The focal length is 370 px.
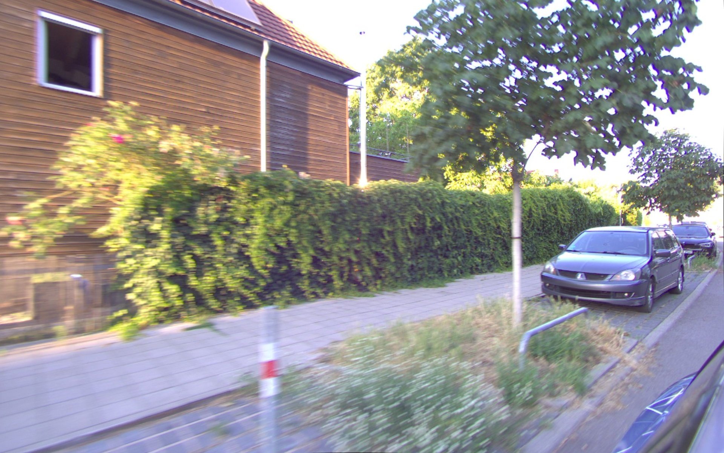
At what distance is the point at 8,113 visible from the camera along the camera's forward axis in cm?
638

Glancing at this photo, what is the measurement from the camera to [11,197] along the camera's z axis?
6403 mm

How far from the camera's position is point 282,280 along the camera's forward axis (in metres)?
6.79

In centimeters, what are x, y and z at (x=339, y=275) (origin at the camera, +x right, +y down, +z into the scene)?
(-36, 103, 758)

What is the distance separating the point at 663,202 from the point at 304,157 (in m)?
12.5

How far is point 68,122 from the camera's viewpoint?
22.7ft

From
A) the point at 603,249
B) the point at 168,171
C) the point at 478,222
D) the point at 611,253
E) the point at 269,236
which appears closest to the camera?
the point at 168,171

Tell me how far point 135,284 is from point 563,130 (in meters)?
5.97

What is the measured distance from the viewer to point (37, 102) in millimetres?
6664

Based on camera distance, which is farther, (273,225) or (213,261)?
(273,225)

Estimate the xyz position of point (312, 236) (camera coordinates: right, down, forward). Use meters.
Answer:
(-0.87, 0.28, 7.30)

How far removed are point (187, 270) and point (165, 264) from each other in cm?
39

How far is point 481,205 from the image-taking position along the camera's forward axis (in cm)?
1060

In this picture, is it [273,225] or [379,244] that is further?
[379,244]

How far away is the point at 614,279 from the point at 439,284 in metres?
3.43

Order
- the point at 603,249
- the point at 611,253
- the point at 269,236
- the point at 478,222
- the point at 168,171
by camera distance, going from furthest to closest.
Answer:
the point at 478,222 > the point at 603,249 > the point at 611,253 > the point at 269,236 > the point at 168,171

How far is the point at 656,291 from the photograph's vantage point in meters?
6.66

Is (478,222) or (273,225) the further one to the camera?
(478,222)

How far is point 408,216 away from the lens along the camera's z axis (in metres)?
8.43

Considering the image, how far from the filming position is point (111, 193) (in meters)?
5.29

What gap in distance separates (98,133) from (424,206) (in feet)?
20.9

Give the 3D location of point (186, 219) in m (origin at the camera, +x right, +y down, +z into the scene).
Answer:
(-2.63, -0.03, 5.77)

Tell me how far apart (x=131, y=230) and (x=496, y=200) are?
9494mm
